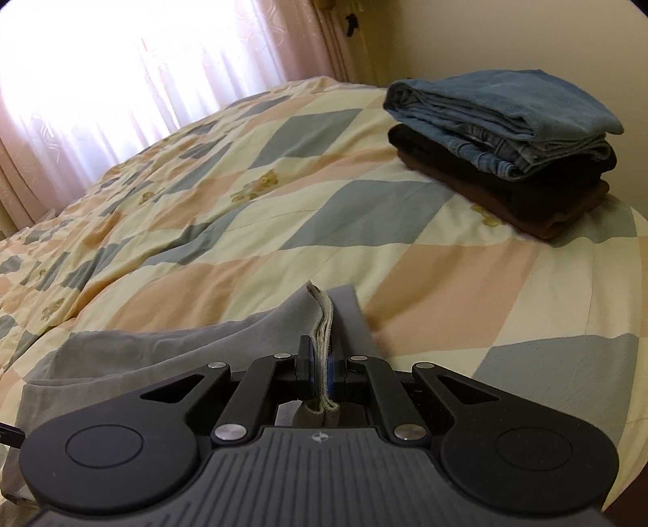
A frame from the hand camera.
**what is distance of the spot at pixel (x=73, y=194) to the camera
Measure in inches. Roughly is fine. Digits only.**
58

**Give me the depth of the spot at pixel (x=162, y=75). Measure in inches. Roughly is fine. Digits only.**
51

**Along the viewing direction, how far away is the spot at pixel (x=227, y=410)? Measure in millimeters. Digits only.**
64

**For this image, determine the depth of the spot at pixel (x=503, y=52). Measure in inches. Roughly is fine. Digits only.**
35

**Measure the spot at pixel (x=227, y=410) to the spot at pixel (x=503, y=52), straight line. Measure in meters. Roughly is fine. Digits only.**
1.57

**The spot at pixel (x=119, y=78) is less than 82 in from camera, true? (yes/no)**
yes

